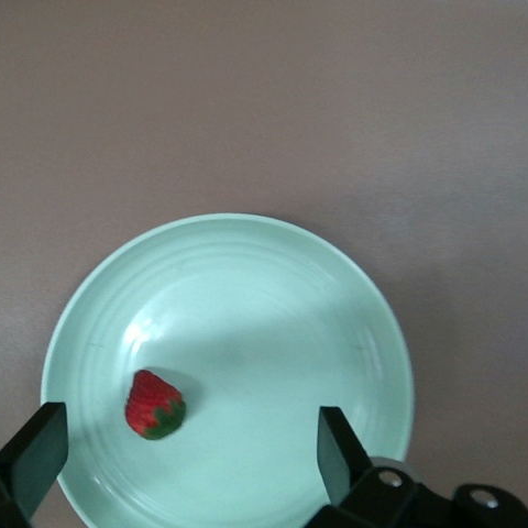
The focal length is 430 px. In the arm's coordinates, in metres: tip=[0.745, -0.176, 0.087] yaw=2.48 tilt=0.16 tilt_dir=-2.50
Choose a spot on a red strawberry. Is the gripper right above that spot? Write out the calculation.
Red strawberry: pixel (154, 413)
Where the gripper would land: (197, 385)
Gap right in the picture ≈ -0.022 m
Gap up in the picture ≈ -0.008 m
Picture right, in the arm's axes = (cos(yaw), sin(yaw)) = (cos(2.48), sin(2.48)) = (-0.789, 0.614)
Picture up, in the arm's axes = (-sin(yaw), cos(yaw)) = (-0.614, -0.789)
Move = gap right × picture right + gap up × picture up = -0.022 × (-0.789, 0.614) + (-0.008) × (-0.614, -0.789) = (0.022, -0.007) m
Target = tip + move = (0.745, -0.176) + (0.022, -0.007) = (0.767, -0.183) m
Length of the move = √(0.022² + (-0.007)²) = 0.023 m
Lined up (within 0.02 m)? 0.023 ≥ 0.02, so no
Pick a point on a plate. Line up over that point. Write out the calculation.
Plate: pixel (242, 308)
Where the gripper would land: (197, 385)
Gap right in the picture ≈ 0.027 m
Gap up in the picture ≈ 0.044 m
Picture right, in the arm's axes = (cos(yaw), sin(yaw)) = (cos(2.48), sin(2.48)) = (-0.789, 0.614)
Picture up, in the arm's axes = (-sin(yaw), cos(yaw)) = (-0.614, -0.789)
Move = gap right × picture right + gap up × picture up = 0.027 × (-0.789, 0.614) + 0.044 × (-0.614, -0.789) = (-0.048, -0.018) m
Target = tip + move = (0.745, -0.176) + (-0.048, -0.018) = (0.697, -0.194) m
Length of the move = √((-0.048)² + (-0.018)²) = 0.051 m
Already lined up (within 0.02 m)? 0.051 ≥ 0.02, so no
